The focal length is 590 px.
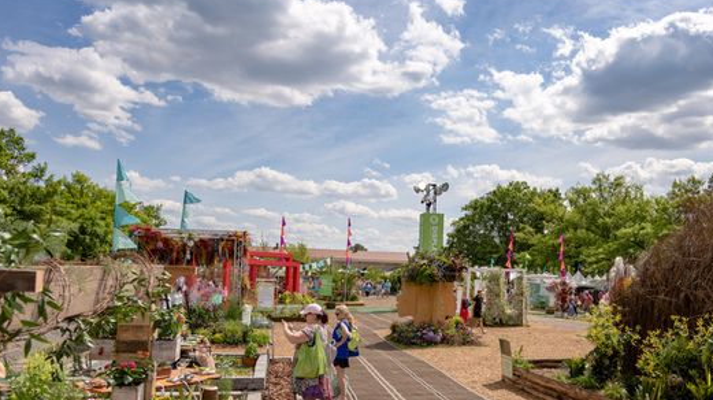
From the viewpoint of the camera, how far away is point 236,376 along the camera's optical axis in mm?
10111

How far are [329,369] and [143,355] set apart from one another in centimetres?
463

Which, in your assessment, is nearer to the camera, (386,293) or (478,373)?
(478,373)

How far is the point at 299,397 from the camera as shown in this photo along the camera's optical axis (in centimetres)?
941

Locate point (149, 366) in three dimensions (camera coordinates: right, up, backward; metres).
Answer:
(-1.42, -1.17, -4.21)

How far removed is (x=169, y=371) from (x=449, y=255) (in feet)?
39.3

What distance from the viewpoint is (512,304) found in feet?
79.3

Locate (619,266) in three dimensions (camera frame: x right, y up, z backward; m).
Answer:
(8.69, -2.20, -18.59)

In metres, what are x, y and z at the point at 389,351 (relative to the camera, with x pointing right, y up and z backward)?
(0.96, -4.29, -16.36)

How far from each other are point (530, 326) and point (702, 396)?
16.9 metres

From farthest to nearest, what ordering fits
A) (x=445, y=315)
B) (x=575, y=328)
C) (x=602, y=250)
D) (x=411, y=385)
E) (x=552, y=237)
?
(x=552, y=237)
(x=602, y=250)
(x=575, y=328)
(x=445, y=315)
(x=411, y=385)

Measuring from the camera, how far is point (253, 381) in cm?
964

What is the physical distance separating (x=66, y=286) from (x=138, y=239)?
16799mm

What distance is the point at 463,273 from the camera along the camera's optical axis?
19.3m

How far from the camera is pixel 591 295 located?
32.8m

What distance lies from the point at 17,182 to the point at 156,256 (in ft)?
30.5

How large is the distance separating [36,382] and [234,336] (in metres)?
8.27

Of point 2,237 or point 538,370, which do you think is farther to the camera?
point 538,370

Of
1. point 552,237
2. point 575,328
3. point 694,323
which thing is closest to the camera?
point 694,323

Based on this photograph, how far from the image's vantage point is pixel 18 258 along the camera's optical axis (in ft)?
7.53

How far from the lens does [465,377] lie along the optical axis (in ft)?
39.5

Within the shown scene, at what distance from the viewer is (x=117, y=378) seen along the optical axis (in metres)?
4.04

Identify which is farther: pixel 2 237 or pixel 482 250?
pixel 482 250
